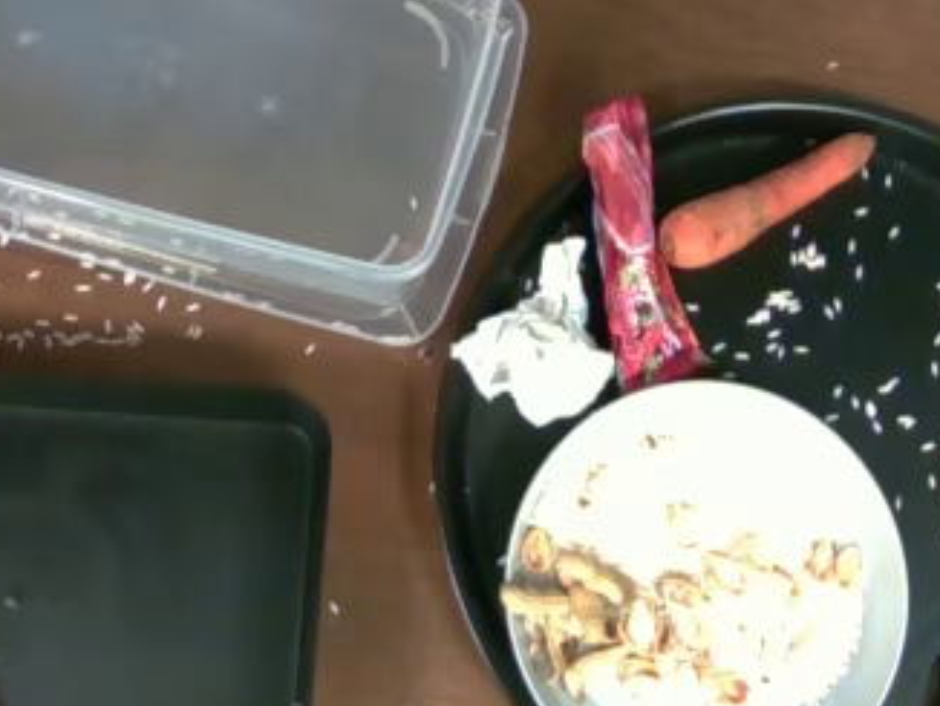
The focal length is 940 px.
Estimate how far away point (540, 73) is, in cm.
47.3
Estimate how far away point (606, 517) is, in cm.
42.8
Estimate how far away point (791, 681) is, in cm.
42.9
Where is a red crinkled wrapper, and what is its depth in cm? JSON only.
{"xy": [658, 353], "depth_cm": 43.9}
